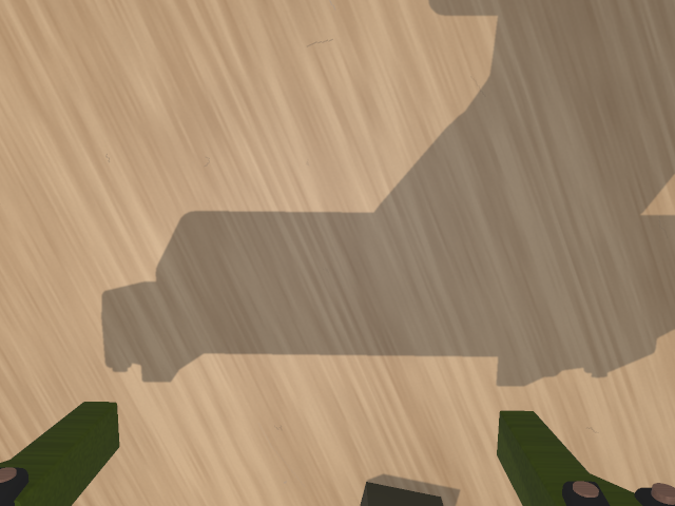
Prompt: What is the depth value of the point at <444, 323>? Use a full sentence.
Response: The distance from the camera to the point at <444, 323> comes out to 17 centimetres.

Prompt: Range to the point at <264, 435>? Answer in a sentence.
Response: Along the camera's viewing axis, the point at <264, 435> is 18 centimetres out.

Prompt: Quick one: depth of the point at <24, 426>? Answer in a sentence.
Response: Along the camera's viewing axis, the point at <24, 426> is 18 centimetres out.

Prompt: Based on this photo, what's the distance between the point at <340, 133> and the point at <384, 477>? Answer in a sentence.
Response: In the real scene, the point at <340, 133> and the point at <384, 477> are separated by 12 centimetres, point to point.

Prompt: Where along the depth axis is the point at <340, 133>, counting from the camera? Answer in a sentence.
Response: The z-distance from the camera to the point at <340, 133> is 16 centimetres.

Prompt: depth from camera for the point at <642, 431>
Tell me briefly.
Response: The depth of the point at <642, 431> is 18 centimetres.

Prompt: How far from the camera would you say the point at <160, 399> is? Answer in a sentence.
Response: The point at <160, 399> has a depth from the camera of 18 centimetres.

